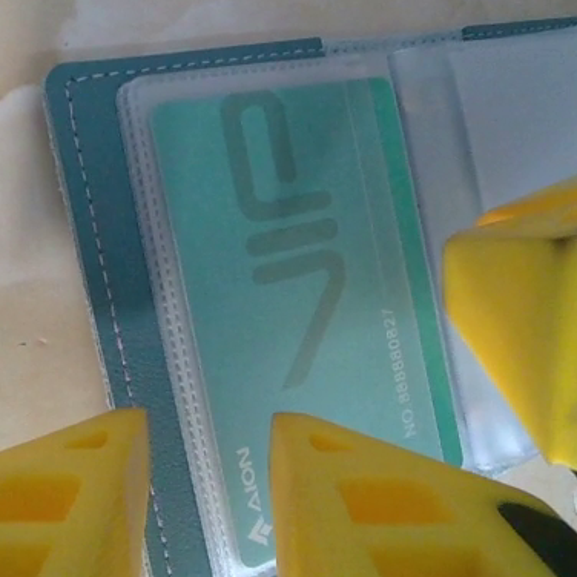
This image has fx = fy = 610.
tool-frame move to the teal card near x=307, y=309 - Right 1.9 centimeters / up 0.6 centimeters / forward 2.7 centimeters.
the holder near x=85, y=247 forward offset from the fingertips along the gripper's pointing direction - 2.3 centimeters.
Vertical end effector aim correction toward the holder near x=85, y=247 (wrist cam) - Up.
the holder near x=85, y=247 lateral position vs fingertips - Left 2.2 centimeters.
